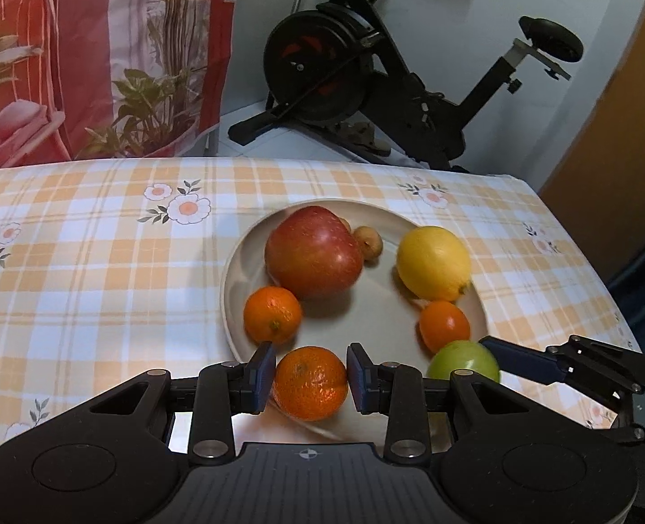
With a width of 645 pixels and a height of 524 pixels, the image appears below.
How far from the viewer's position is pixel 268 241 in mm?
214

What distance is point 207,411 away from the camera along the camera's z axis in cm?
7.2

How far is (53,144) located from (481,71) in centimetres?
135.1

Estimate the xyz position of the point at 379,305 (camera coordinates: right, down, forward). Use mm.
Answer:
(44, 33, 252)

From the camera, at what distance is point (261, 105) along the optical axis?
1430 mm

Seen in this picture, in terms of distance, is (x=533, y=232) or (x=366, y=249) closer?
(x=366, y=249)

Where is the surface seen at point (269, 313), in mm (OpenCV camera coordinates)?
(-30, 30, 192)

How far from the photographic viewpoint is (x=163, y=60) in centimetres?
56.2

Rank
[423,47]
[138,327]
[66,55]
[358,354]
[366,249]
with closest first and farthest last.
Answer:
[358,354], [138,327], [366,249], [66,55], [423,47]

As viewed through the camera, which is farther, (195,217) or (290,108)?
(290,108)

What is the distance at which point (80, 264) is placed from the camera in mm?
211

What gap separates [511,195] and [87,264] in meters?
0.541

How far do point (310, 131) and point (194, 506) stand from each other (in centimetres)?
143.1

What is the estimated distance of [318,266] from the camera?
202mm

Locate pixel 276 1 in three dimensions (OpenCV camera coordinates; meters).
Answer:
(-0.179, -1.098, 1.086)

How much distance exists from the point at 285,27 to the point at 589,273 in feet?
4.122

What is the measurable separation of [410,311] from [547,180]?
69.1 cm

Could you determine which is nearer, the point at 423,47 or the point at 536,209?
the point at 536,209

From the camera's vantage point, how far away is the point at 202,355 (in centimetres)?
19.8

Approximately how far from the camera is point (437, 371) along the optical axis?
0.175m

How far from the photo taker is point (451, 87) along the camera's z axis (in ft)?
3.748

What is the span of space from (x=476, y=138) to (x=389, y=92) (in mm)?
441

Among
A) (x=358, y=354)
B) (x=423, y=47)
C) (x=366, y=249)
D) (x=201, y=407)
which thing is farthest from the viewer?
(x=423, y=47)
